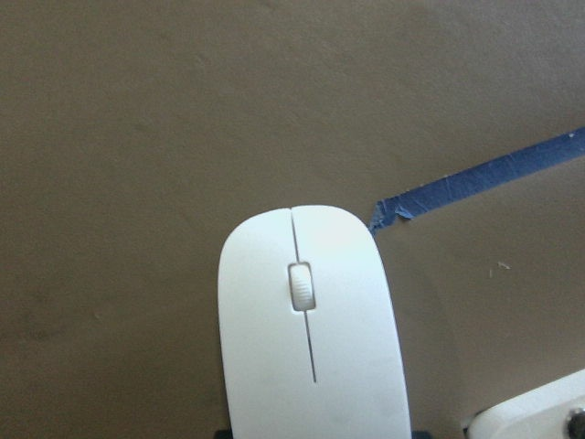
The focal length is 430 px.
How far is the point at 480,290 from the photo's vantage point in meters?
0.157

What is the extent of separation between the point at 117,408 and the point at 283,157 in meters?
0.111

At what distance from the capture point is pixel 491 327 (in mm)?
156

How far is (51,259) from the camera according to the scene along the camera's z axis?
0.159 metres

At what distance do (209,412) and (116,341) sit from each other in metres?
0.043

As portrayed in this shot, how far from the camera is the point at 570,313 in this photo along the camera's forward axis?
0.514ft

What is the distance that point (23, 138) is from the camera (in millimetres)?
160

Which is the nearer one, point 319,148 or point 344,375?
point 344,375

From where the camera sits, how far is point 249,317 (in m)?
0.134

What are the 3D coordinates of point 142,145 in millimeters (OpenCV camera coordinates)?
(-57, -29, 160)

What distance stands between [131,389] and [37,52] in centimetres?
13.2

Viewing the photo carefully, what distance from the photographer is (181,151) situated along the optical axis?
160mm

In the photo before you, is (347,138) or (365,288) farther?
(347,138)

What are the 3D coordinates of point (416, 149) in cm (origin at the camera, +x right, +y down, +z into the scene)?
(4.6, -2.7, 15.9)

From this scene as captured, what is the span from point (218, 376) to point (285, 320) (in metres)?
0.043

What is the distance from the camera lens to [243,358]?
0.131m

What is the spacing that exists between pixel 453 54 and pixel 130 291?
15.0cm

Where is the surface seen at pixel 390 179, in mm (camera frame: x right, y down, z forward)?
(37, -16, 159)

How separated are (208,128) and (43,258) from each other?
0.079 metres

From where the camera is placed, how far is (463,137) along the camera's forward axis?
0.159m

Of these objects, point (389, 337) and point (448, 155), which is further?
point (448, 155)
